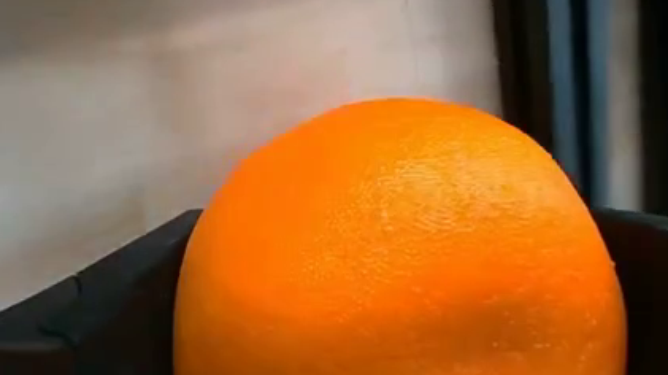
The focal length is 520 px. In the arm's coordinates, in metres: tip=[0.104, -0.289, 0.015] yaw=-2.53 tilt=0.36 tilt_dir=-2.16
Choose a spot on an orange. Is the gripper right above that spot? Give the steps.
Orange: at (402, 269)
Spot straight below the gripper: (383, 226)
Gap right in the image ≈ -0.014 m (as if seen from straight overhead; perspective puts the point's pixel right of the landing spot)
Gap up in the image ≈ 0.010 m (as if seen from straight overhead; perspective puts the point's pixel below the landing spot)
Image right, in the arm's axes = (cos(yaw), sin(yaw)) = (cos(-2.53), sin(-2.53)) = (-0.819, -0.574)
Image up, in the arm's axes = (-sin(yaw), cos(yaw)) = (0.574, -0.819)
Move = gap right × image right + gap up × image up = -0.014 × (-0.819, -0.574) + 0.010 × (0.574, -0.819) = (0.017, 0.000) m
Target = tip + move = (0.104, -0.289) + (0.017, 0.000) = (0.121, -0.289) m
Length of the move = √(0.017² + 0.000²) = 0.017 m
Lined up (within 0.02 m)? 0.017 < 0.02, so yes
